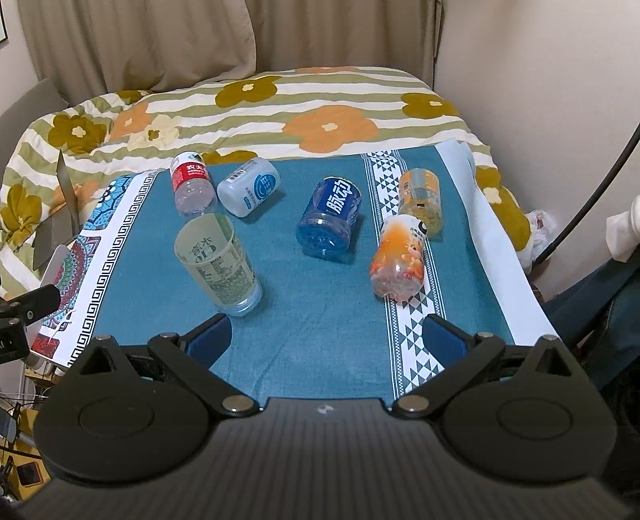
Work out which of the teal cloth at pixel (320, 320) and the surface at (243, 107) is closer to the camera. Format: JSON
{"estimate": "teal cloth at pixel (320, 320)"}
I need to know which of the surface at (353, 95) and the surface at (390, 288) is farther from the camera. Format: JSON
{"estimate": "surface at (353, 95)"}
depth from camera for the surface at (379, 260)
[centimetres] Roughly is fine. Format: JSON
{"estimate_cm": 31}
